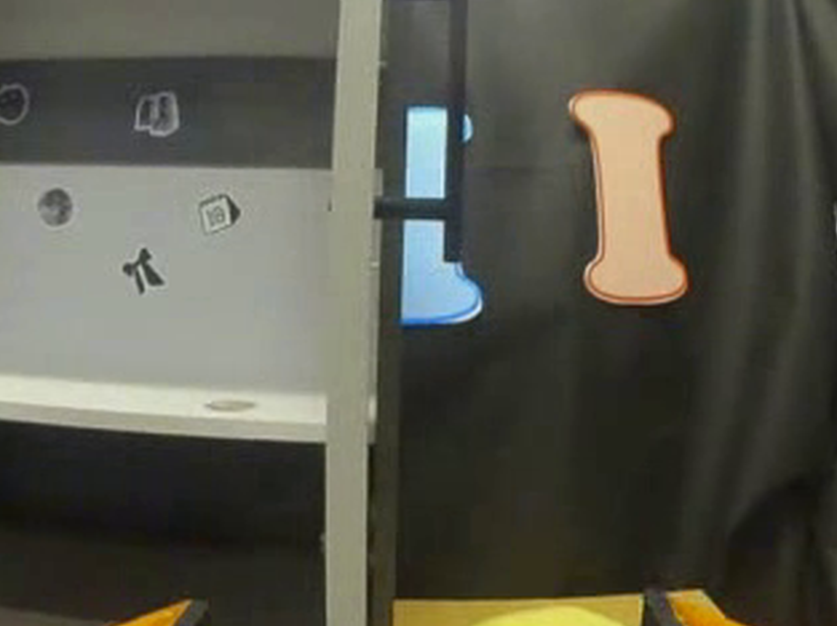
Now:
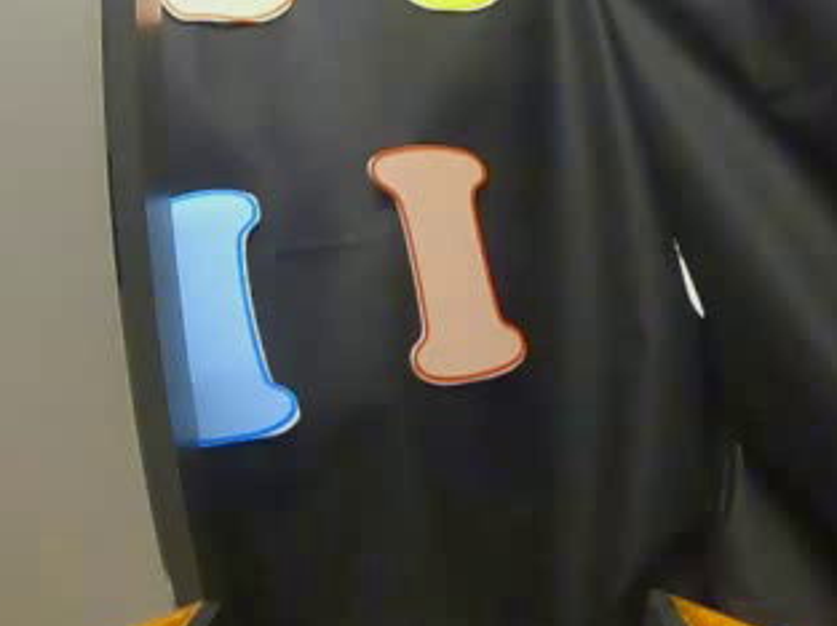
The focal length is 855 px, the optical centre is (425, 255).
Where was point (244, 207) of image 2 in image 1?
[456, 126]
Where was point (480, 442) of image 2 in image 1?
[636, 359]
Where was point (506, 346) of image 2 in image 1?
[670, 277]
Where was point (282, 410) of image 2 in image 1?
[468, 302]
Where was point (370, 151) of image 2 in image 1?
[572, 92]
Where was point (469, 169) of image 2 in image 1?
[658, 119]
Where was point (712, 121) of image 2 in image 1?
out of view
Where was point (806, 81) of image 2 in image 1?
out of view
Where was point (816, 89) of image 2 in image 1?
out of view
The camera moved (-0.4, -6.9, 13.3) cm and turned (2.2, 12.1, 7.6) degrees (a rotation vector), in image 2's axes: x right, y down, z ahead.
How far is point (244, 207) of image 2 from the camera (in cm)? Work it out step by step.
Same point in image 1: (456, 126)
Lens distortion: too large to triangulate
Depth by eye ≈ 86.7 cm
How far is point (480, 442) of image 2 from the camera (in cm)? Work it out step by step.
Same point in image 1: (636, 359)
Lens distortion: too large to triangulate
Depth by eye ≈ 95.7 cm
